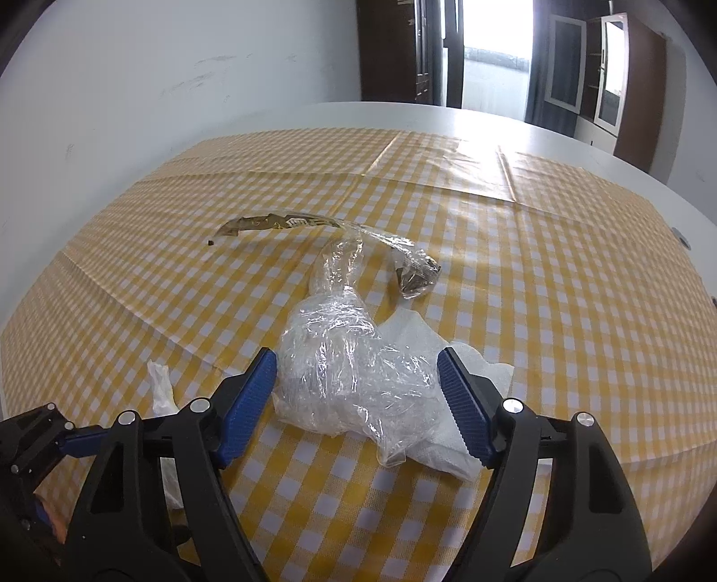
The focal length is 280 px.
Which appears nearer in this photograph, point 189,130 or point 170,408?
point 170,408

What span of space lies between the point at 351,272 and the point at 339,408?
0.11m

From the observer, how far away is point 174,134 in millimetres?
669

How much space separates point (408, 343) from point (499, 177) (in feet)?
0.99

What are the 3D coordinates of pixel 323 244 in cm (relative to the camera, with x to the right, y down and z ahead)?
(-2.9, -3.4, 23.9)

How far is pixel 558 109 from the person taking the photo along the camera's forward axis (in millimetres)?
1841

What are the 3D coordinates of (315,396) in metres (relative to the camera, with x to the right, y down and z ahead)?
(-0.017, 0.048, 0.110)

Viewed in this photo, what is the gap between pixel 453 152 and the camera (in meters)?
0.39

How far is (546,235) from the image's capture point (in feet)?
0.77

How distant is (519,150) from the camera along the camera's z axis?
0.42m

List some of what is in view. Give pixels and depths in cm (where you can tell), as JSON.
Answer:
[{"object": "white table", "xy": [493, 126], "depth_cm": 55.7}, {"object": "white napkin", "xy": [478, 364], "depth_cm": 14.6}, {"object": "clear crumpled plastic wrap", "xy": [354, 372]}, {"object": "white wall", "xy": [179, 67]}, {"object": "bright doorway", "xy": [493, 58]}]

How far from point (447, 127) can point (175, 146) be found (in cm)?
83.4

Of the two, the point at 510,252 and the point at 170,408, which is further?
the point at 510,252

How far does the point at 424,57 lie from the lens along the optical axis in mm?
1763

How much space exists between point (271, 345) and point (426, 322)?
0.336 feet

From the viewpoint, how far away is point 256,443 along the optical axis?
0.409ft

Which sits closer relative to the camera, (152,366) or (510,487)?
(510,487)

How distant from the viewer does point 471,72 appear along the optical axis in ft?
7.40
